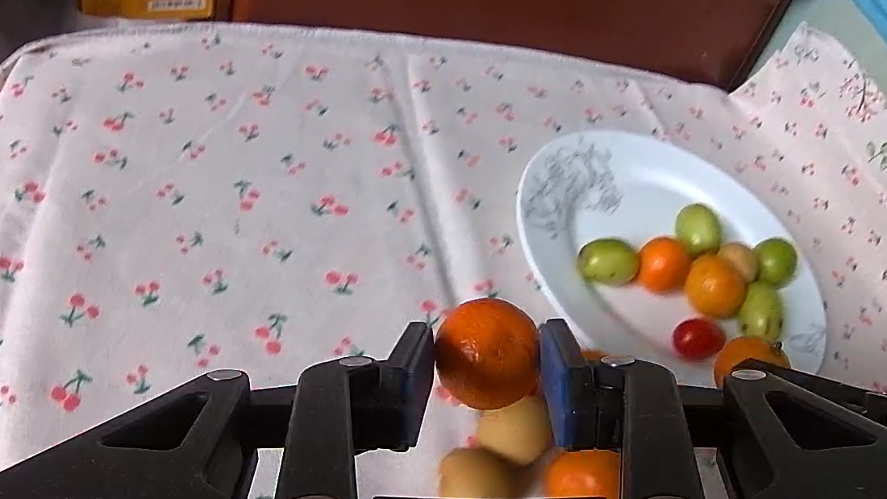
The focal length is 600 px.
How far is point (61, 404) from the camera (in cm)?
17.1
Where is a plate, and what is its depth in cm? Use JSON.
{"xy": [592, 184], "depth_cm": 36.1}
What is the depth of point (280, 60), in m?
0.36
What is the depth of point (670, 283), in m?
0.30
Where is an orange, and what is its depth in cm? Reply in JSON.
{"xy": [489, 344], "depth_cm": 14.8}
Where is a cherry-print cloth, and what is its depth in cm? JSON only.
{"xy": [148, 209], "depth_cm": 25.0}
